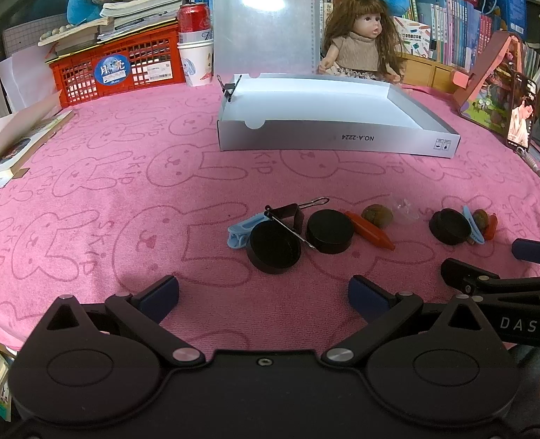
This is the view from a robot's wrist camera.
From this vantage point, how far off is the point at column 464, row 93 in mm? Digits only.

415

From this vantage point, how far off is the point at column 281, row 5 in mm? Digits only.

413

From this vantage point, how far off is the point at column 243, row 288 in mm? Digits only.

157

